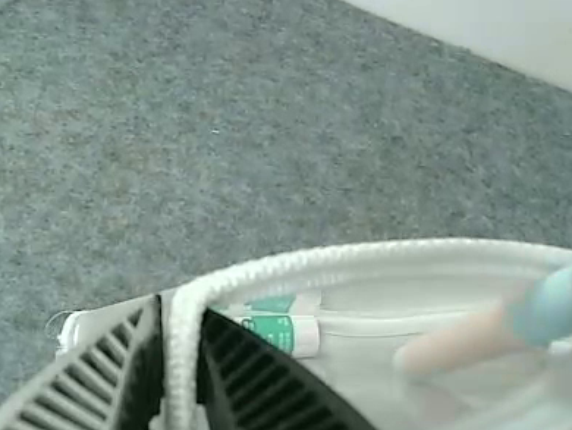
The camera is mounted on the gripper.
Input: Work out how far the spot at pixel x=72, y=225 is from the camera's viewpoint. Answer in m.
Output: 0.32 metres
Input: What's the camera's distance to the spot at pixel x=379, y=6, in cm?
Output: 46 centimetres
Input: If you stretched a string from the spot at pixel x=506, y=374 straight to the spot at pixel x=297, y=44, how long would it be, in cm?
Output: 29 centimetres
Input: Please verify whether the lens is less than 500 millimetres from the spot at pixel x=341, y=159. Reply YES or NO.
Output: YES
